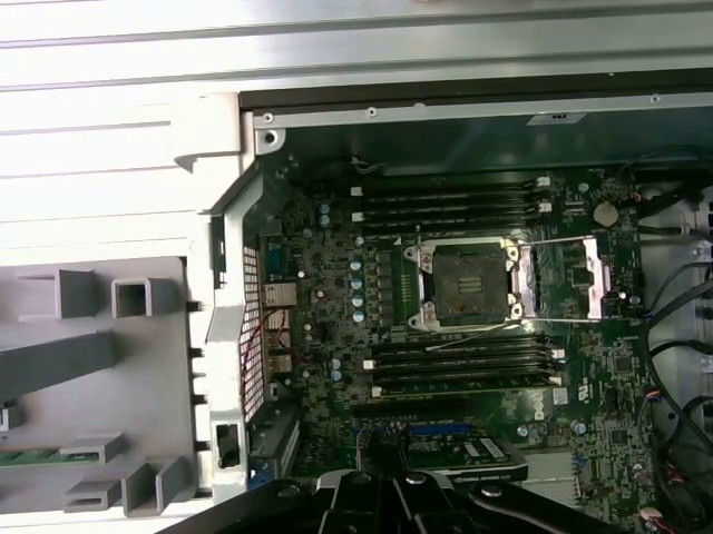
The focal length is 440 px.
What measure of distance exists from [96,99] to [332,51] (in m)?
0.211

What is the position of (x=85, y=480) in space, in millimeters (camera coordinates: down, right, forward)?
(174, -226, 366)

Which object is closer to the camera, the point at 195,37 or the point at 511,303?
the point at 511,303

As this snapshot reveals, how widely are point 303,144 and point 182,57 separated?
218 mm

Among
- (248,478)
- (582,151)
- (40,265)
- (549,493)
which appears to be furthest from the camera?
(40,265)

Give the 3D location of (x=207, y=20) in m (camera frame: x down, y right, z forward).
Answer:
(-0.222, -0.129, 0.383)

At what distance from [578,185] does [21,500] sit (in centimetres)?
53.4

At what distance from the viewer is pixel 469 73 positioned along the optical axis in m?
0.382

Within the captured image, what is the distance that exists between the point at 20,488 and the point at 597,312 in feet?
1.577

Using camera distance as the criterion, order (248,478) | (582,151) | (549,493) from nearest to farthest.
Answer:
(248,478), (582,151), (549,493)

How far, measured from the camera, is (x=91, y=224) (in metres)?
0.381

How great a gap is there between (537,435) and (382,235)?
20.5cm

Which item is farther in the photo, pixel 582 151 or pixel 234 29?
pixel 234 29

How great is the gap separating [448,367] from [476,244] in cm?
10.2

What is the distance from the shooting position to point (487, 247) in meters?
0.358

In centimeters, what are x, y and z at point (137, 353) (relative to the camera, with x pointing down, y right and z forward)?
(6.8, -18.4, 37.2)

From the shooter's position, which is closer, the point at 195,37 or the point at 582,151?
the point at 582,151

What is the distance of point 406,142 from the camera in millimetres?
263

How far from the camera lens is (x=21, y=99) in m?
0.383

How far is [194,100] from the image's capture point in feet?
0.689

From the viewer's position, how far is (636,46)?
381 millimetres

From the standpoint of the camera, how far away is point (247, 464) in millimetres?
209

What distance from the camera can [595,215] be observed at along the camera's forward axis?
1.165 ft
